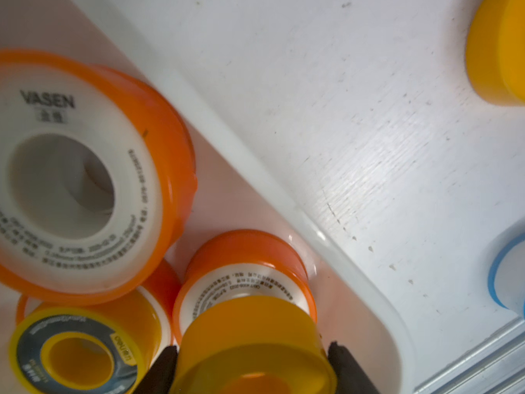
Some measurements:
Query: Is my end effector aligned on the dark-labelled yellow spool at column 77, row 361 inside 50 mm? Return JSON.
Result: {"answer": false}
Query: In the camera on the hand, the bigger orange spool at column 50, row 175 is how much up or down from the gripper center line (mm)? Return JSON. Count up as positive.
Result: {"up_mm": 58}
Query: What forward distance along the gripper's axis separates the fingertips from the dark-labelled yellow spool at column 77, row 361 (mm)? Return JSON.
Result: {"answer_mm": 12}
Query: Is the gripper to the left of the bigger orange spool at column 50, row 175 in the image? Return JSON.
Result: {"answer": false}
